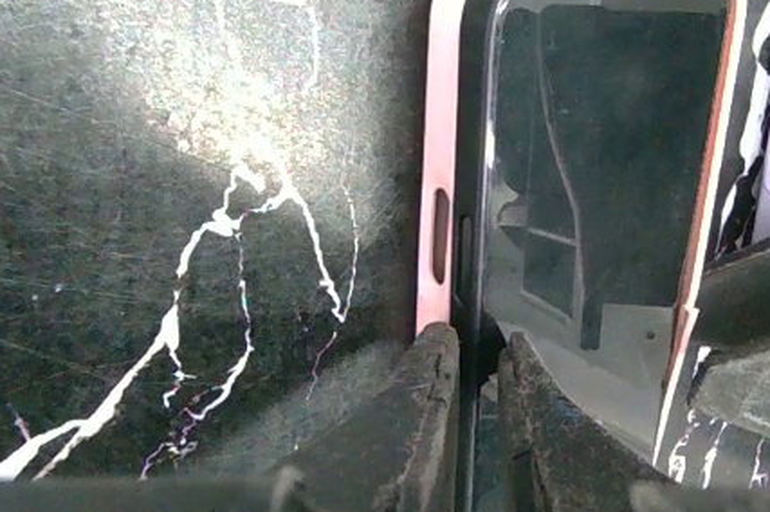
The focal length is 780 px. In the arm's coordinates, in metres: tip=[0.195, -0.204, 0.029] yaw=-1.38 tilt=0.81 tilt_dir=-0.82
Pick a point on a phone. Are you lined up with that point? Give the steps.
Phone: pixel (585, 22)
Where the gripper would land if lowered straight down: (476, 347)
Offset right in the image ≈ 0.026 m
Offset up in the image ≈ 0.057 m
Image right, in the arm's axes = (cos(yaw), sin(yaw)) = (cos(-1.38), sin(-1.38)) = (0.190, -0.982)
Image up, in the arm's axes = (-sin(yaw), cos(yaw)) = (0.982, 0.190)
Move = offset right · image right + offset up · image up = 0.026 · (0.190, -0.982) + 0.057 · (0.982, 0.190) = (0.061, -0.015) m
Goal = tip + move = (0.195, -0.204) + (0.061, -0.015) = (0.256, -0.219) m
Length of the move = √(0.061² + (-0.015)²) = 0.063 m
Lined up (within 0.02 m)? 0.063 ≥ 0.02, so no
